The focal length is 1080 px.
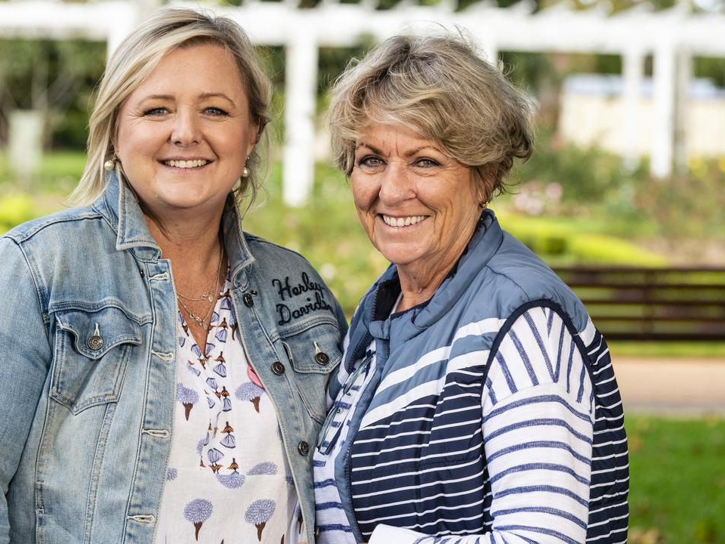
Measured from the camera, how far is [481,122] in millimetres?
2163

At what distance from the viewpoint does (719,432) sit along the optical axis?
21.5 feet

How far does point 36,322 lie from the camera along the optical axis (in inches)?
81.3

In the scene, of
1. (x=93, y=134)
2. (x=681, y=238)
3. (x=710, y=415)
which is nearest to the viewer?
(x=93, y=134)

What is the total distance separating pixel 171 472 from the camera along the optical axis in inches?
87.8

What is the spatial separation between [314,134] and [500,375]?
10504 mm

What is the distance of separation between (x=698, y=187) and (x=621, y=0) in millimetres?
12571

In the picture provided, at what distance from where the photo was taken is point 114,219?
2.32 meters

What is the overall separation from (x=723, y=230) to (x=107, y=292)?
11.2 meters

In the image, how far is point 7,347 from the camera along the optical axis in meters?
2.01

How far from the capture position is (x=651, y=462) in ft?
19.2

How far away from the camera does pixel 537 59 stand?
2406 centimetres

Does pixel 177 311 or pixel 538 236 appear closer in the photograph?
pixel 177 311

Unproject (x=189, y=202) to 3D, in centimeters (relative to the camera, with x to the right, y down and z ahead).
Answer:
(-38, -15, 236)

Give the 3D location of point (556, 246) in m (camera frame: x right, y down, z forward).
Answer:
(2.25, -0.29, 12.57)

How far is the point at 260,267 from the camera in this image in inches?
105

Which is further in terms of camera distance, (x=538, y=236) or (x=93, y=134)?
(x=538, y=236)

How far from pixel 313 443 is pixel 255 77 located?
0.85 meters

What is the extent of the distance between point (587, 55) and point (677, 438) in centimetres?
2977

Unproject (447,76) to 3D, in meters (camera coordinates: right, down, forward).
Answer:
(0.17, -0.39, 2.16)

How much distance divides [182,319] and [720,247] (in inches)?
448

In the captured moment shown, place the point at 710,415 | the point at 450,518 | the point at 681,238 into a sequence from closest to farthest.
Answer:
the point at 450,518 < the point at 710,415 < the point at 681,238

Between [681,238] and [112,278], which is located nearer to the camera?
[112,278]
